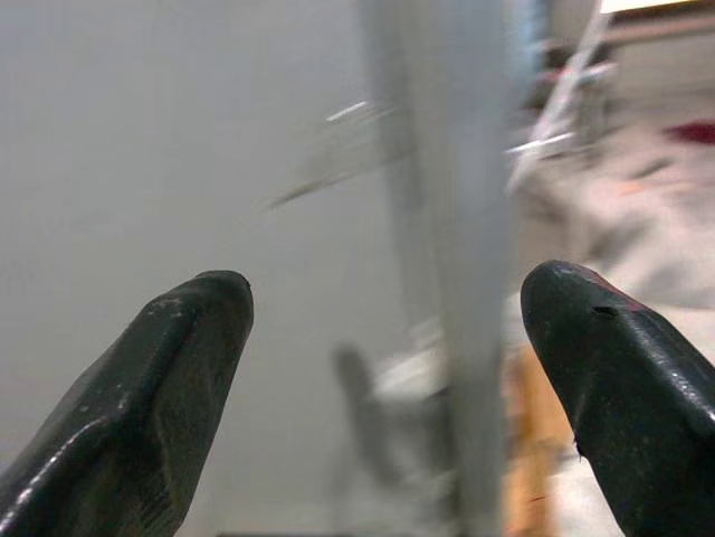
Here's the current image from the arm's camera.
If I drew a straight line from the point at [199, 356] to the point at [212, 319], how long would it be (cm)?
About 0.8 cm.

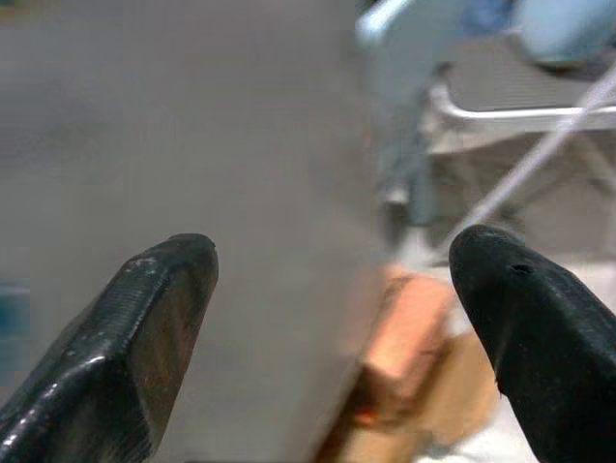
If I drew a straight line from the point at [541, 374] to the point at [521, 65], how long would it be (cm)?
About 93.2 cm.

